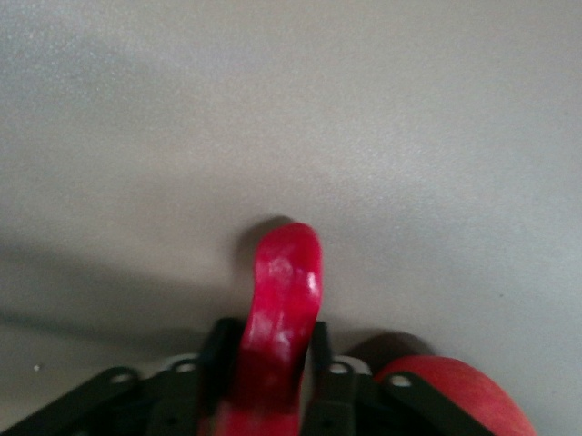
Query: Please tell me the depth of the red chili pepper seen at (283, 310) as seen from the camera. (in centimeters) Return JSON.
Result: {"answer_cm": 12.5}
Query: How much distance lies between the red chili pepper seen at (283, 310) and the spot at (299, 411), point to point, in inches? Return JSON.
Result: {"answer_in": 1.9}
